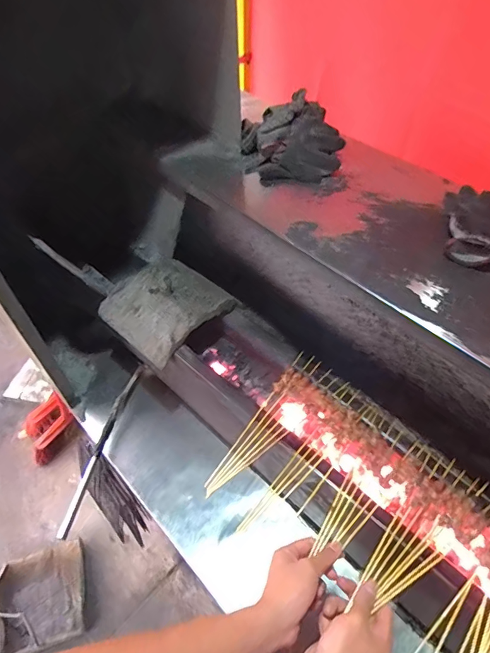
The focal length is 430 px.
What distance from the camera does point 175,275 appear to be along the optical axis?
2.920 feet

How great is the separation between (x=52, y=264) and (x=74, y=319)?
169 millimetres

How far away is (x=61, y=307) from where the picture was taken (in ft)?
3.21

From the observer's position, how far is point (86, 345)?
3.436ft

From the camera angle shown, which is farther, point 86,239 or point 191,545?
point 86,239

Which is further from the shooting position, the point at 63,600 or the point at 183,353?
the point at 63,600

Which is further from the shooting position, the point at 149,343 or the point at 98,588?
the point at 98,588

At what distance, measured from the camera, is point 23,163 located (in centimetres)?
80.0

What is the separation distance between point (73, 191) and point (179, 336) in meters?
0.45

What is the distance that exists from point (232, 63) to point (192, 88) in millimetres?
356

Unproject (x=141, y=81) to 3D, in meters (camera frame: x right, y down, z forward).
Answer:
(-0.226, -0.536, 0.937)

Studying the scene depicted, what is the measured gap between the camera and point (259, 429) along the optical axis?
0.70 metres

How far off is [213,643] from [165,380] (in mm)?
525

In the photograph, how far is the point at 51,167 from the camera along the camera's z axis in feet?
2.86

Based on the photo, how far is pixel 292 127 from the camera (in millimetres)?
779

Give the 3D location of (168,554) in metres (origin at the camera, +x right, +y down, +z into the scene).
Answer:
(-0.252, 0.747, 1.406)

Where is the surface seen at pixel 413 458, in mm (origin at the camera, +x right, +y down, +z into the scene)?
(258, 201, 656)

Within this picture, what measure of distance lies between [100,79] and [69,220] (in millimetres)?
315

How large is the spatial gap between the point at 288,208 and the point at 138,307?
34.4 cm

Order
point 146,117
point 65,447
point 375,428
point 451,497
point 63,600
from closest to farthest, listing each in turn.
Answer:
1. point 451,497
2. point 375,428
3. point 146,117
4. point 63,600
5. point 65,447

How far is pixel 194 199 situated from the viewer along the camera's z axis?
87.3cm

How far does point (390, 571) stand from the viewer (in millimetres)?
561

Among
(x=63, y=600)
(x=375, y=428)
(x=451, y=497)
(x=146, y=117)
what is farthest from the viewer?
(x=63, y=600)
